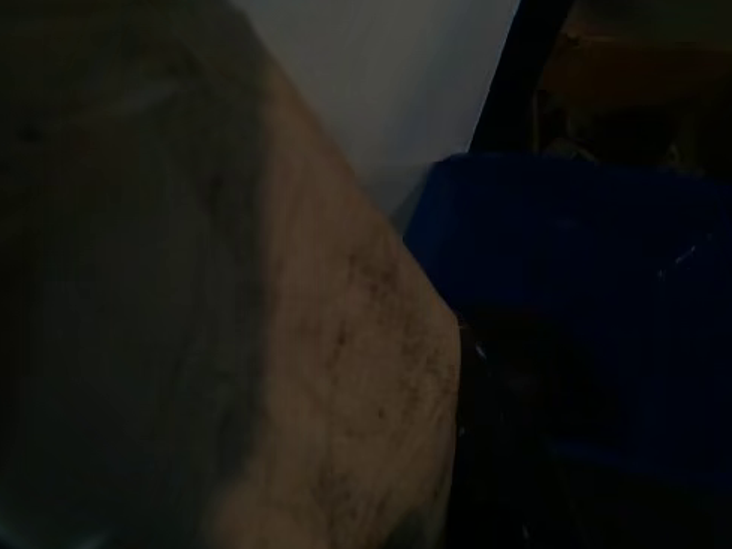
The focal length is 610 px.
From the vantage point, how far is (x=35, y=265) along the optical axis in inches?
2.37

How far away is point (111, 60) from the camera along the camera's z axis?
6.8cm

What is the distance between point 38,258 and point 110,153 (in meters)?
0.014

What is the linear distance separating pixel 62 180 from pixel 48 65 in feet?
0.042

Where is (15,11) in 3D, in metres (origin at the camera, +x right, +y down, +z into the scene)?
(-0.037, -0.028, 0.061)

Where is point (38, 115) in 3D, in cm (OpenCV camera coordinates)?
(-3.5, -1.7, 6.2)

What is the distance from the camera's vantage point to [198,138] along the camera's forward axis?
2.90 inches

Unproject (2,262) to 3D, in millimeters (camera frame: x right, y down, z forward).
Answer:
(-36, -1, 58)

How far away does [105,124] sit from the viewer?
2.62 inches

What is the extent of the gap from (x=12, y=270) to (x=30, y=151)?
0.013 metres

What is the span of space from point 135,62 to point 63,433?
0.139ft

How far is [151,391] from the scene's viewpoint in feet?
0.218

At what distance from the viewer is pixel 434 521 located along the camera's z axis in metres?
0.067

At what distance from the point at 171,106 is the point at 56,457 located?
4.1cm

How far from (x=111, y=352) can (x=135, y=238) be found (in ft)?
0.042

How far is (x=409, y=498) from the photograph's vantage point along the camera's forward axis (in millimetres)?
64

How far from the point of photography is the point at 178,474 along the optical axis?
0.068 meters

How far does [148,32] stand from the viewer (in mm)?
70
